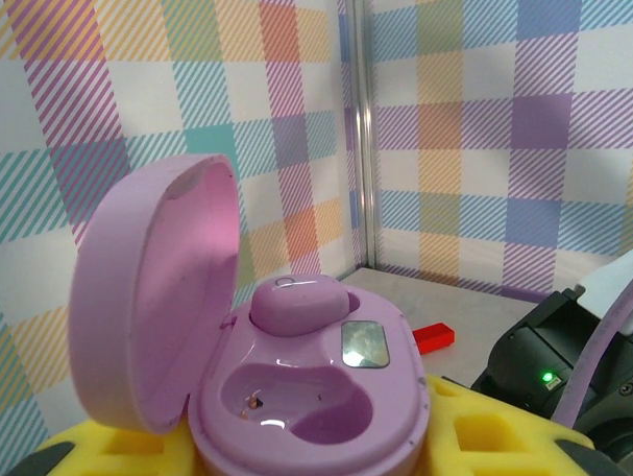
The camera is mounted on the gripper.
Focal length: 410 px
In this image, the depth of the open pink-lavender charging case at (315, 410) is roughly 66 mm.
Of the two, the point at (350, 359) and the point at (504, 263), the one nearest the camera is the point at (350, 359).
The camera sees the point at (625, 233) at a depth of 666 mm.
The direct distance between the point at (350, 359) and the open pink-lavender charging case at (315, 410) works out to 11 mm.
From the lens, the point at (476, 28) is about 713 mm away.
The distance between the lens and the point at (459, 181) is 809 mm.
